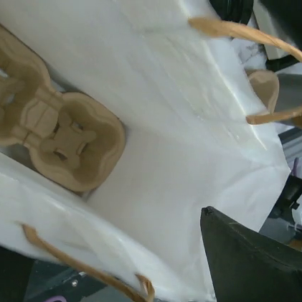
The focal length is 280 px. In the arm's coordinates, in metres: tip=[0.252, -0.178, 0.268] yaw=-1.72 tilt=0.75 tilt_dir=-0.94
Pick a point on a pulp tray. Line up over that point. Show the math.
Pulp tray: at (23, 115)
Where the gripper would land: (21, 134)
Gap right in the image ≈ 0.004 m
Gap up in the image ≈ 0.022 m
Image right, in the arm's axes = (cos(yaw), sin(yaw)) = (cos(-1.72), sin(-1.72)) = (-0.149, -0.989)
Image up, in the arm's axes = (-sin(yaw), cos(yaw)) = (0.989, -0.149)
Move = gap right × image right + gap up × image up = 0.004 × (-0.149, -0.989) + 0.022 × (0.989, -0.149) = (0.021, -0.007) m
New position = tip + move = (0.252, -0.178) + (0.021, -0.007) = (0.273, -0.185) m
Length of the move = √(0.021² + (-0.007)²) = 0.022 m
Already lined up (within 0.02 m)? 0.022 ≥ 0.02, so no
